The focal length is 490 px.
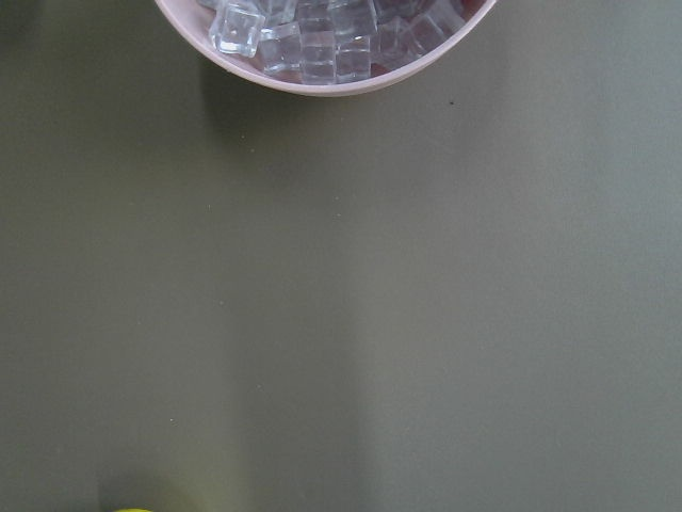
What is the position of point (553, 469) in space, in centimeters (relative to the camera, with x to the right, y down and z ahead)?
(14.2, 14.5, 33.1)

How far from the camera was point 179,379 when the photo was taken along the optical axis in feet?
1.173

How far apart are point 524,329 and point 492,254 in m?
0.054

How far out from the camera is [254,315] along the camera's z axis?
1.142ft

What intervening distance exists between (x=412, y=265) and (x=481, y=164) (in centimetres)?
8.0

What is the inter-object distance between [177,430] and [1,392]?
0.467 feet

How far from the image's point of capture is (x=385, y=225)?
1.094 feet

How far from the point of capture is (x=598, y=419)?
32.6 centimetres

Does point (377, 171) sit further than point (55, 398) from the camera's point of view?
No

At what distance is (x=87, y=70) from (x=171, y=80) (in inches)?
2.46

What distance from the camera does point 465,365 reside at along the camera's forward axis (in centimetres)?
33.4

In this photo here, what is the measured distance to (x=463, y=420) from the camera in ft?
1.103

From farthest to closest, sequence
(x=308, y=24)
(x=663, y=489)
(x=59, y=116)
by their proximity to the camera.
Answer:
(x=59, y=116) > (x=663, y=489) > (x=308, y=24)

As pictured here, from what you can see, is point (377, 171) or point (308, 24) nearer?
point (308, 24)

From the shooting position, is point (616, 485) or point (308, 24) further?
point (616, 485)

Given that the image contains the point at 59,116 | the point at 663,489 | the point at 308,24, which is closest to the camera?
the point at 308,24

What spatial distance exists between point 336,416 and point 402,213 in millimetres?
149

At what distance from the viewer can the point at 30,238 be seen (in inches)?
14.30

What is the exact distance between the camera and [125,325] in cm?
35.9

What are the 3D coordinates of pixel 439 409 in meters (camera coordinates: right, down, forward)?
(0.067, 0.106, 0.338)

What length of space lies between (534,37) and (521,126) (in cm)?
5.6

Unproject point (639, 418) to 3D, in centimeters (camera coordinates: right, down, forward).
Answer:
(19.6, 10.8, 32.3)

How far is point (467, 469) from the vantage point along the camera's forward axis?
33.8 cm
